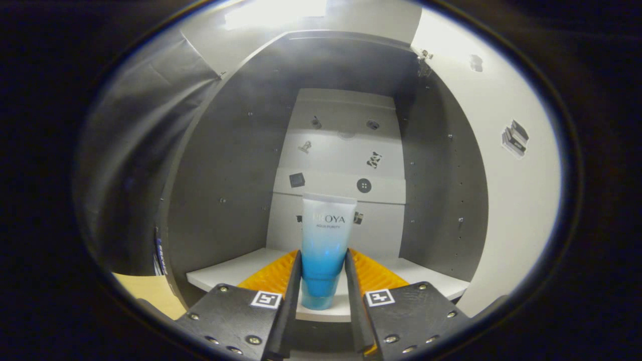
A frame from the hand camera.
Question: What's the camera depth reading for the point at (230, 120)?
Answer: Approx. 0.200 metres

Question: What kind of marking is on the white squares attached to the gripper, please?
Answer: The white squares carry black, blocky marker patterns.

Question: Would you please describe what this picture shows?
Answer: A wide-angle view shows a two-fingered gripper around a white and blue tube in front of an open grey-walled compartment with small dark designs on its pale back panel.

Question: Between the point at (264, 111) and the point at (279, 299), which is further from where the shot was taken?
Answer: The point at (264, 111)

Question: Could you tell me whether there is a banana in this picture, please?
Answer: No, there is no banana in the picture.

Question: For this image, is the camera closer to the white cabinet shelf at (225, 273) or not, when compared with the open grey-walled cabinet at (225, 165)?
Answer: Yes

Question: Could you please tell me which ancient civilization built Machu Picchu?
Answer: Machu Picchu was built by the Inca in the fifteenth century.

Question: Distance of the point at (256, 109) from the lens?
Answer: Approx. 0.268 metres

